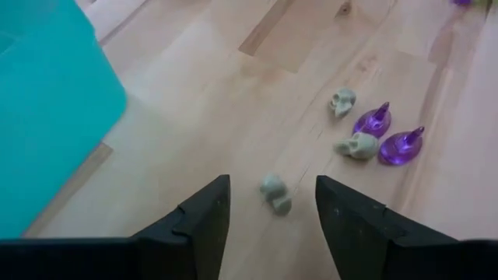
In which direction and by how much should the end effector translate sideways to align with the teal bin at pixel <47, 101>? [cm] The arm's lateral step to align the jaws with the teal bin at pixel <47, 101> is 9.7 cm to the left.
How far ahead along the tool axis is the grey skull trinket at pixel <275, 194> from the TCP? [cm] In the gripper's forward direction, the gap from the tips to the grey skull trinket at pixel <275, 194> measures 1.1 cm.
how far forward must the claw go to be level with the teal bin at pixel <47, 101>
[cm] Looking down the gripper's axis, the fingertips are behind the teal bin at pixel <47, 101> by 0.8 cm.
